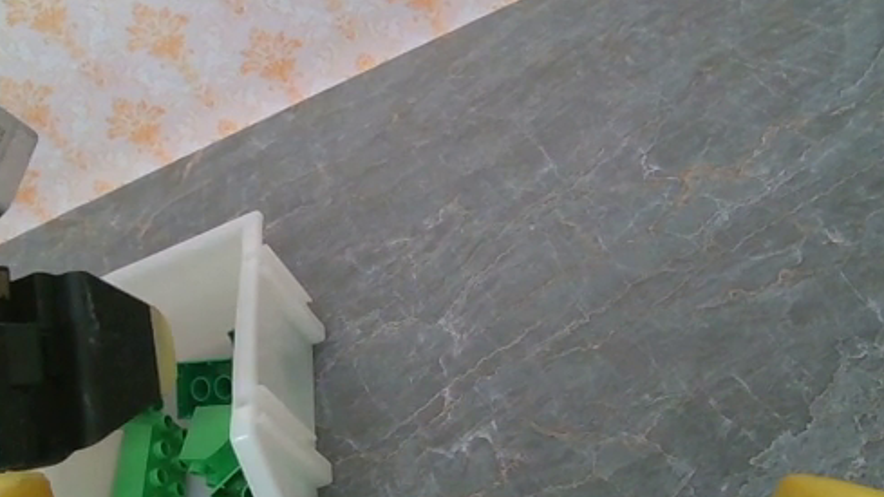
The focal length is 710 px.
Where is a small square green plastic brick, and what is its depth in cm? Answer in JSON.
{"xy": [147, 494], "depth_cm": 34.5}
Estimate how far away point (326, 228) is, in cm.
48.0
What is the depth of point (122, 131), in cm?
64.6
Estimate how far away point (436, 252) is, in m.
0.421
